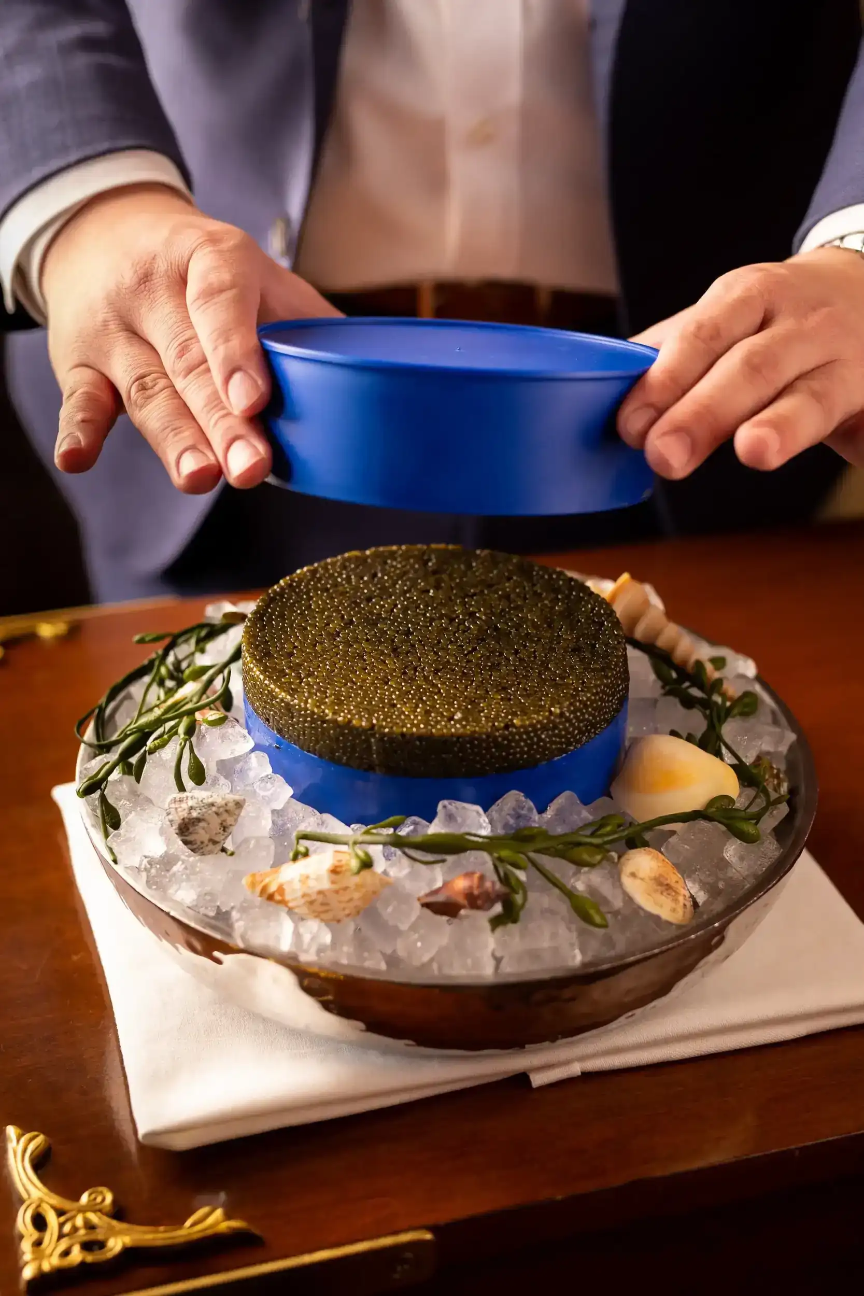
pixel (478, 451) z-depth: 549 mm
camera range to the metal serving bowl at (473, 1001): 529 mm
lens-to-pixel (83, 998) distance: 617 mm
pixel (433, 779) distance to camera: 589 mm
depth at the blue tin at (453, 416): 542 mm
lens-to-spotted seashell at (319, 885) distance: 536 mm
the gold metal ornament at (87, 1219) depth estimate: 523 mm
pixel (684, 1095) distance to camera: 572 mm
